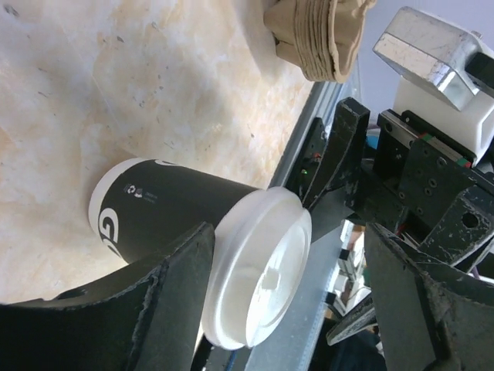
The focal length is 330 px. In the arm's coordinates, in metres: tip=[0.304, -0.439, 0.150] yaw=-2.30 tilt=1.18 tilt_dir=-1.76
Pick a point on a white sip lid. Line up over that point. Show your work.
White sip lid: at (262, 232)
Going straight down, the gripper lands at: (194, 206)
Error right in the picture ≈ -0.002 m
Error up in the picture ≈ -0.004 m
Picture right, in the arm's axes = (cos(yaw), sin(yaw)) = (cos(-2.30), sin(-2.30)) = (-0.666, -0.746)
Picture up, in the arm's axes = (-sin(yaw), cos(yaw)) = (0.746, -0.666)
Move = error right × picture right + error up × picture up = -0.002 × (-0.666, -0.746) + (-0.004) × (0.746, -0.666) = (-0.002, 0.004) m
Target = tip + move = (0.304, -0.439) + (-0.002, 0.004) = (0.302, -0.435) m
Length of the move = √((-0.002)² + 0.004²) = 0.004 m
Lined up already (within 0.02 m)? 0.004 < 0.02, so yes
